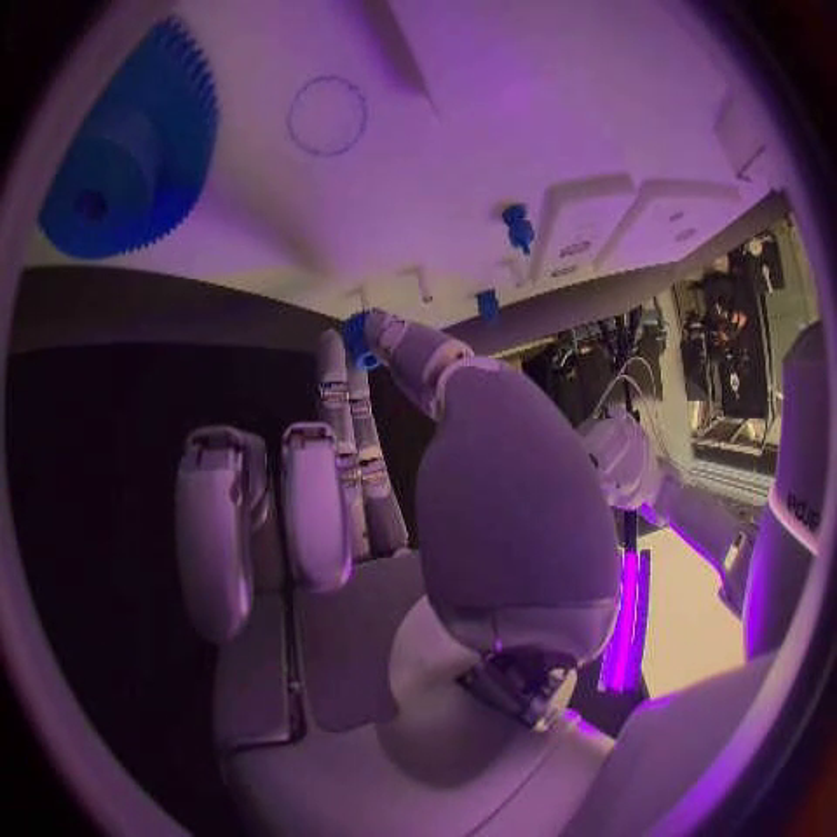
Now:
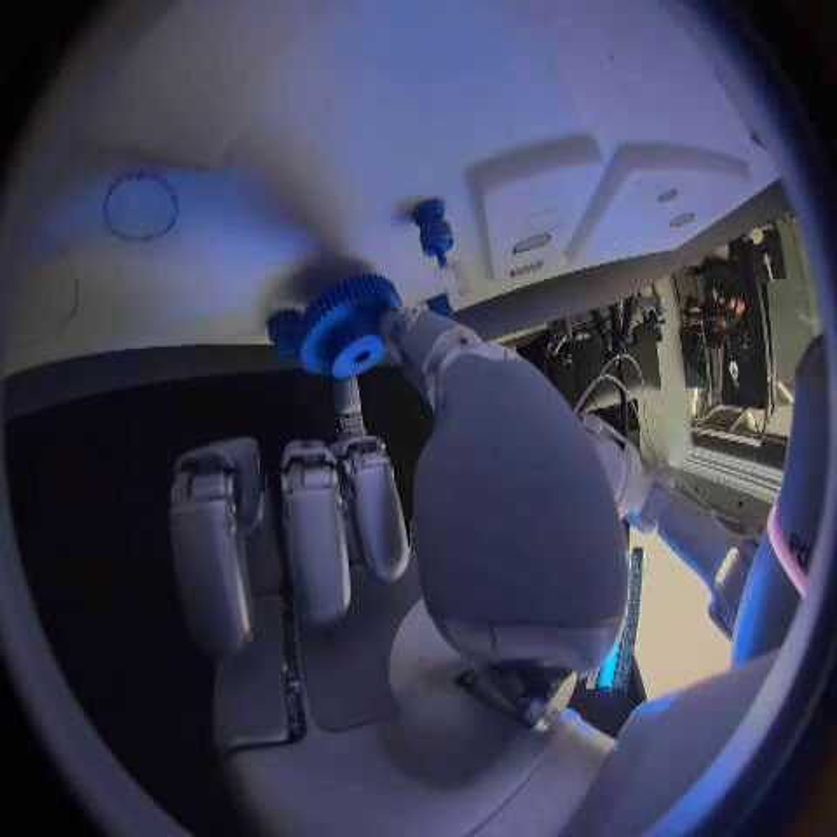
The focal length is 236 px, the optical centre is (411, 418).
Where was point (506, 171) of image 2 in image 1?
[574, 192]
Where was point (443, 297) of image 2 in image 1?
[492, 292]
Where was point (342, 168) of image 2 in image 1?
[479, 164]
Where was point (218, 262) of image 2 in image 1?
[350, 208]
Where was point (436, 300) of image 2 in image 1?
[486, 295]
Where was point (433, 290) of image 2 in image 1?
[483, 285]
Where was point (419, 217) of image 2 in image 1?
[507, 217]
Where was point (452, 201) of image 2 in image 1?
[532, 207]
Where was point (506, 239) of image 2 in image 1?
[559, 243]
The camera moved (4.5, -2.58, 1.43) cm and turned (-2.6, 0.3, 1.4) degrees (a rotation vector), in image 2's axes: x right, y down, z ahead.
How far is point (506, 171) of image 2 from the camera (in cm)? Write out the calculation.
Match in image 1: (574, 192)
Lens distortion: too large to triangulate
Depth ≈ 6.2 cm
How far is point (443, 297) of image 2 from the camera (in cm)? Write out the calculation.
Match in image 1: (492, 292)
Lens distortion: too large to triangulate
Depth ≈ 18.0 cm
